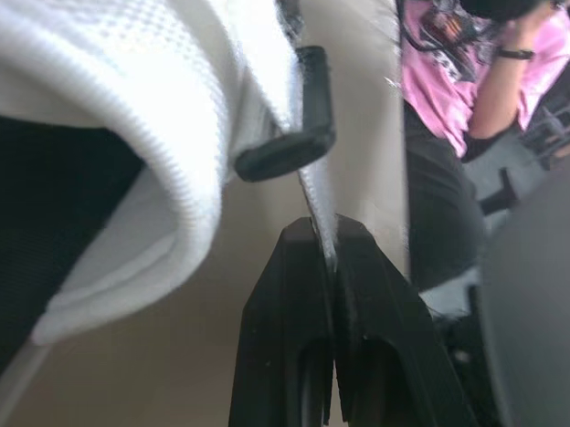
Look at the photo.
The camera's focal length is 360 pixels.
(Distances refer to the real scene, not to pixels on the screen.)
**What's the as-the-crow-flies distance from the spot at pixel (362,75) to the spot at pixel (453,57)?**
The real-world distance between the spot at pixel (362,75) and the spot at pixel (453,57) is approximately 0.724 m.

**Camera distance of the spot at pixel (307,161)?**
The range from the camera to the spot at pixel (307,161) is 0.061 m.

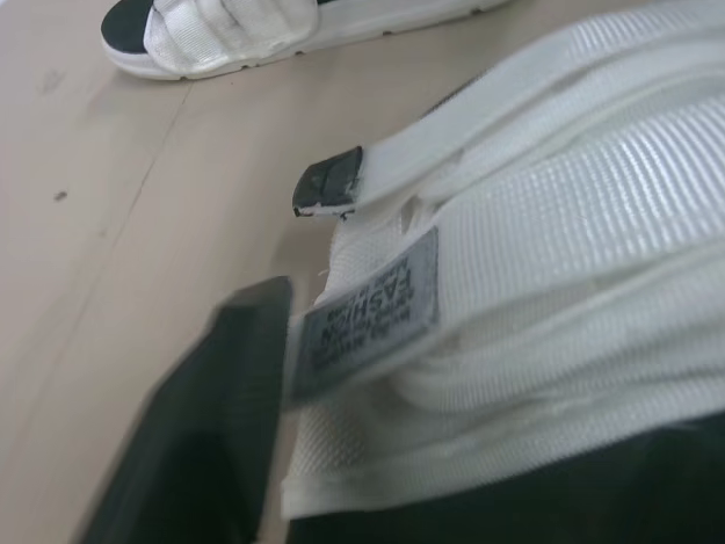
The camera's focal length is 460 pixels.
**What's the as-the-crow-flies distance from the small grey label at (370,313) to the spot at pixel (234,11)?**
The real-world distance between the small grey label at (370,313) and the spot at pixel (234,11) is approximately 0.207 m.

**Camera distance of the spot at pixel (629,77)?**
The range from the camera to the spot at pixel (629,77) is 0.073 m.

